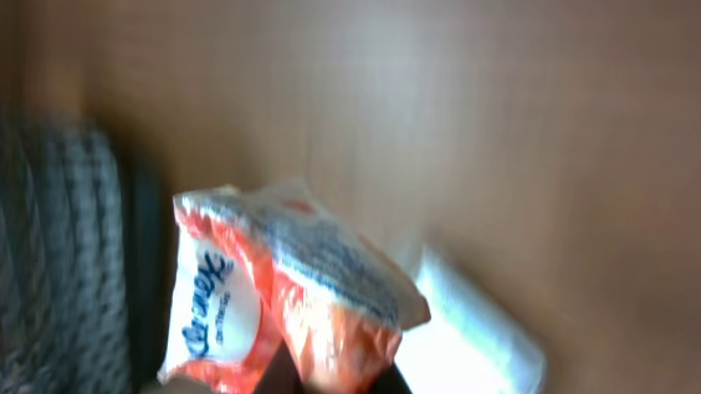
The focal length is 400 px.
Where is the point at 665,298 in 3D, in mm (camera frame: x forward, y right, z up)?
(170, 131, -43)

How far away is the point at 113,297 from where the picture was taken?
391 mm

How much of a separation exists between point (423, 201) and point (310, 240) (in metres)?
0.150

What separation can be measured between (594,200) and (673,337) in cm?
6.4

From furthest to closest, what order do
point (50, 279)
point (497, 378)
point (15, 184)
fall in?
point (50, 279) → point (15, 184) → point (497, 378)

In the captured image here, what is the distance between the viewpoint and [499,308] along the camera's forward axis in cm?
21.3

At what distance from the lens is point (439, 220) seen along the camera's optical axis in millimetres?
225

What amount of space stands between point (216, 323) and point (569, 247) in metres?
0.163

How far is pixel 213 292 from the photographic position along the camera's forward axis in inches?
3.69

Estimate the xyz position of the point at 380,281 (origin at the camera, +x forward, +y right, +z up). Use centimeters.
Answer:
(8.1, 0.6, -1.7)

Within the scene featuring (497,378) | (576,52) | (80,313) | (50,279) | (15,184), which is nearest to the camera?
(576,52)

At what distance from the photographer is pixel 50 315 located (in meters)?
0.340

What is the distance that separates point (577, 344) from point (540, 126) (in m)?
0.105

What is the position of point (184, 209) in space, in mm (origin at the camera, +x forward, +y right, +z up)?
(93, -39, -3)

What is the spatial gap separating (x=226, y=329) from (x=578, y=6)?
18.3cm

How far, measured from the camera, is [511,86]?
0.628 feet

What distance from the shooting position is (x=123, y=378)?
42.6 centimetres

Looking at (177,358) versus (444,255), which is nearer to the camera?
(177,358)

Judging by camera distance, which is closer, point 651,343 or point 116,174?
point 651,343

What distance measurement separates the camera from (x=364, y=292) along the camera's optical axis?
0.075 metres

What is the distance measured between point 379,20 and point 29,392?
1.382 ft

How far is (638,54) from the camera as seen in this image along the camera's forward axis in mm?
162

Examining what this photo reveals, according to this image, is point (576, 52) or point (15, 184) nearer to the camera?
point (576, 52)
